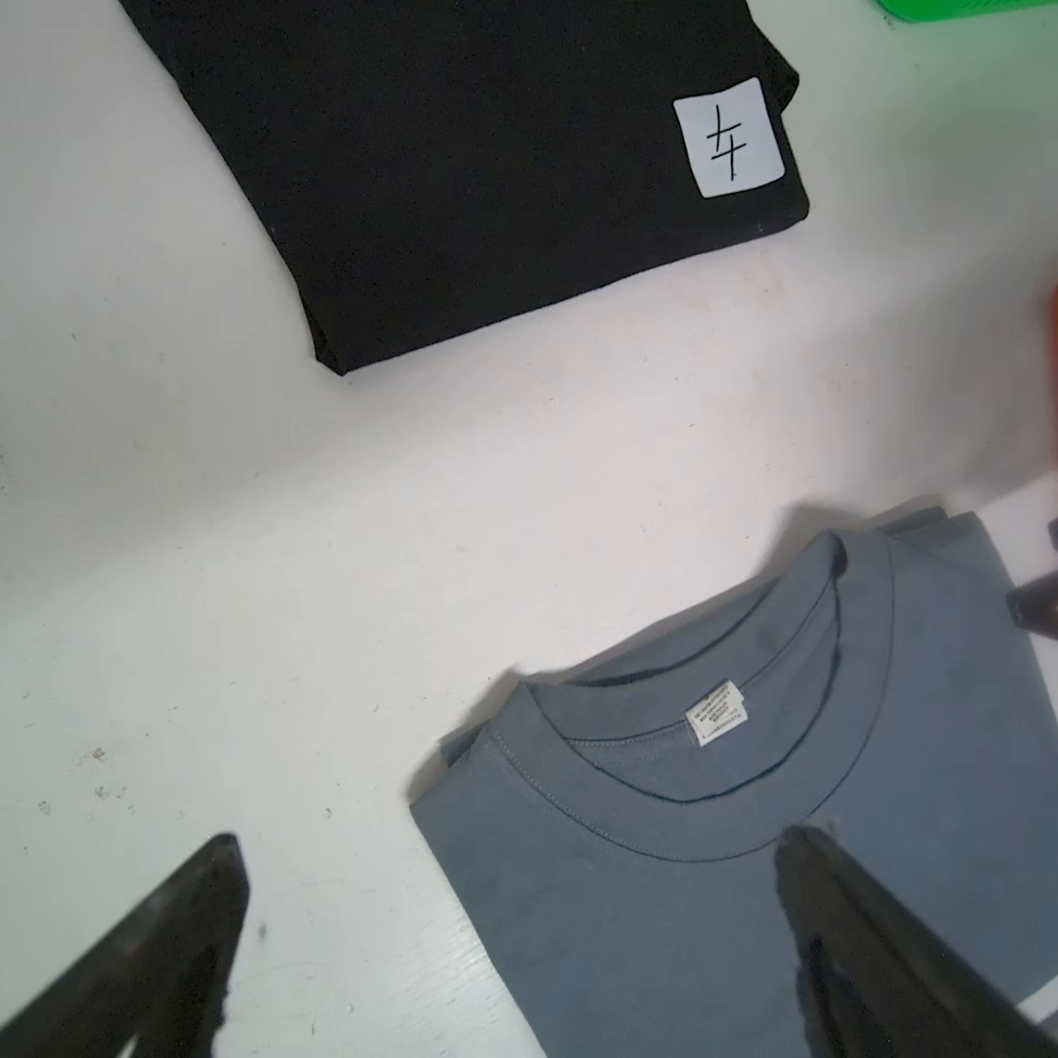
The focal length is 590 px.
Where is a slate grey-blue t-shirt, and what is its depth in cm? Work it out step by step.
Pixel: (604, 831)
Opposite edges: (501, 974), (1048, 704)
Size in the image = sqrt((1048 - 501)**2 + (974 - 704)**2) = 610 px
Real size ~ 29.0 cm
Depth = focal length * real size / size in the image = 590 * 29.0 / 610 = 28.0 cm
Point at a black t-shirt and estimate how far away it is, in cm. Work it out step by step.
Pixel: (457, 148)
Opposite edges: (242, 186), (800, 186)
Size in the image = 800 - 242 = 558 px
Real size ~ 27.4 cm
Depth = focal length * real size / size in the image = 590 * 27.4 / 558 = 29.0 cm
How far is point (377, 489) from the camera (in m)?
0.276
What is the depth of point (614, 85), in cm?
29.6
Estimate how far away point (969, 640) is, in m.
0.291
